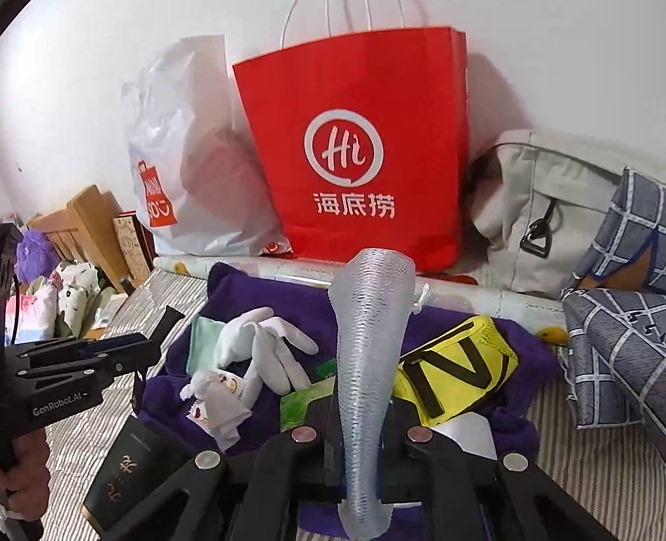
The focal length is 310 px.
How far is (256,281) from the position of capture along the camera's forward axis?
0.357m

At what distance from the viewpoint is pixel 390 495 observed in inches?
2.31

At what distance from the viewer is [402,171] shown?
28.5cm

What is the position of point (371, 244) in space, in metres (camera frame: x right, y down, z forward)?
(0.044, -0.030, 0.359)

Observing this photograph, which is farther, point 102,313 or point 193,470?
point 102,313

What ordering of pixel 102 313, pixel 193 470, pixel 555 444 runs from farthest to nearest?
pixel 102 313 > pixel 555 444 > pixel 193 470

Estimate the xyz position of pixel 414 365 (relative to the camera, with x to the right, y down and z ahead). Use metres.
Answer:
(0.066, 0.078, 0.236)

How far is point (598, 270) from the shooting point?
207mm

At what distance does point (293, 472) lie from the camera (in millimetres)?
62

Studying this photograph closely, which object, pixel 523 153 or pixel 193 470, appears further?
pixel 523 153

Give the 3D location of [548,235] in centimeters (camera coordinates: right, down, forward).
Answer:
(21.1, -3.9, 24.8)

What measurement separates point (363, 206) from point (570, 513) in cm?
32.0

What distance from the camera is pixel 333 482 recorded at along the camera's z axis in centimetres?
6.1

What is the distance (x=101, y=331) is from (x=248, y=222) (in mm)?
650

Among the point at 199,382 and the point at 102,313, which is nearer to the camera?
the point at 199,382

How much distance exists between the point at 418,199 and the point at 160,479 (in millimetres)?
343

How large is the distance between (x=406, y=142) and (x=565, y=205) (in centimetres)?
16.5

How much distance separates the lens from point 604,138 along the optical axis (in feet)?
0.805

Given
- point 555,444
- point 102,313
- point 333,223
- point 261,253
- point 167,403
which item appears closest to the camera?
point 555,444

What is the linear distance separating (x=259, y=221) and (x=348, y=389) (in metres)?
0.374

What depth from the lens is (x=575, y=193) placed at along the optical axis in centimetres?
21.4

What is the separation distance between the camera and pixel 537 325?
0.237 m

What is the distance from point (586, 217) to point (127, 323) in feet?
2.024
